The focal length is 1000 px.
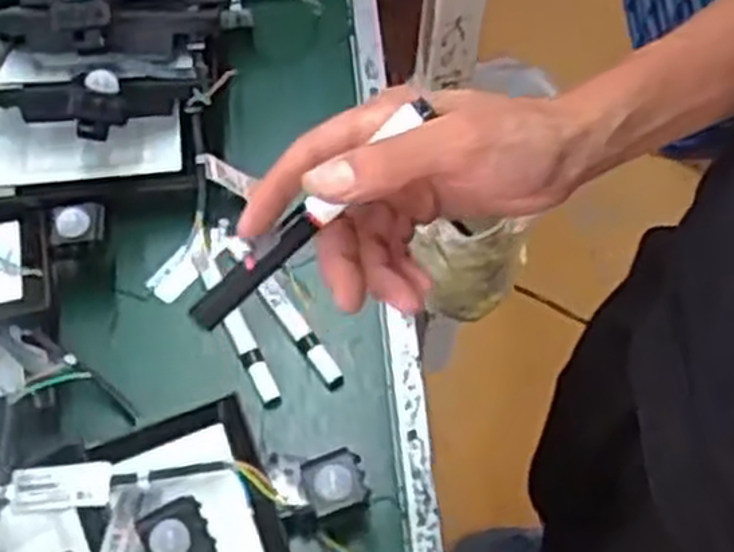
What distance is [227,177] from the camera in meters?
0.81

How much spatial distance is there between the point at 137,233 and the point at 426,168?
44.9 cm

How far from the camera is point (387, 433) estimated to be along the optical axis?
744 mm

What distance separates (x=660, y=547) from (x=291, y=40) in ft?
1.77

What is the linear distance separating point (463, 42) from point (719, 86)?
197mm

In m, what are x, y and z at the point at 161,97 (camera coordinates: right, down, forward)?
(-0.160, -0.139, 0.784)

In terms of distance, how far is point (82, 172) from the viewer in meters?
0.80

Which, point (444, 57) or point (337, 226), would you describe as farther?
point (444, 57)

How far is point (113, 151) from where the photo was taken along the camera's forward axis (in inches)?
31.77

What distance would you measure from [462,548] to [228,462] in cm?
78.8

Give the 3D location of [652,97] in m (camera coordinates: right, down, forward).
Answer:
(0.132, -0.082, 0.455)

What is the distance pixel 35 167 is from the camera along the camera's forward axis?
31.81 inches

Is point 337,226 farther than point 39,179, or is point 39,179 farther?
point 39,179

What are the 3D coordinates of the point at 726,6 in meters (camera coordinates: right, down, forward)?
(0.174, -0.130, 0.476)

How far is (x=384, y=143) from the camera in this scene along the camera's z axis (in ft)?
1.37

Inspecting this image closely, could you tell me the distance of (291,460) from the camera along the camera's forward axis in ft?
2.28

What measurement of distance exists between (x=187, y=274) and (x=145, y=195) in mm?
73

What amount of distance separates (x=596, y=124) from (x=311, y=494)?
1.096 feet

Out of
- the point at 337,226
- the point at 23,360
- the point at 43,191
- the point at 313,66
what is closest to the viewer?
the point at 337,226

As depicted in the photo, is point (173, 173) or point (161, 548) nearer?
point (161, 548)

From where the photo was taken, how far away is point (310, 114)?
93.8 cm

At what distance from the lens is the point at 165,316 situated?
0.78 m

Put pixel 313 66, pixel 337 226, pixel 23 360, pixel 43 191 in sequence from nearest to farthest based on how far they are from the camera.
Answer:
pixel 337 226
pixel 23 360
pixel 43 191
pixel 313 66
